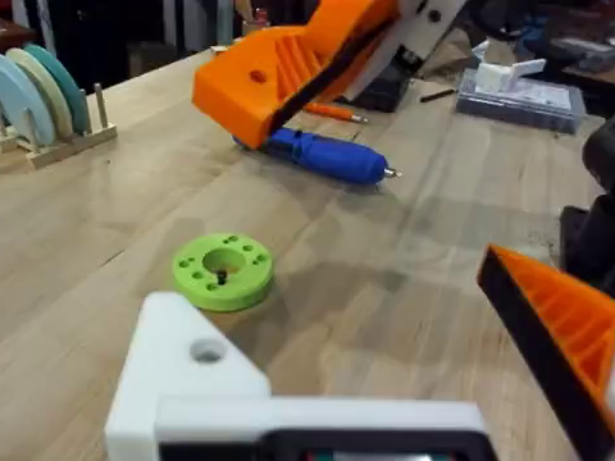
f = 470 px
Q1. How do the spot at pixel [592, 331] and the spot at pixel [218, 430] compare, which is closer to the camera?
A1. The spot at pixel [218, 430]

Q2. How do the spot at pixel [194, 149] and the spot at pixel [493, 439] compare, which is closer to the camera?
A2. The spot at pixel [493, 439]

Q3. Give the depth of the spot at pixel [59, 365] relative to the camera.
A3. 13 inches

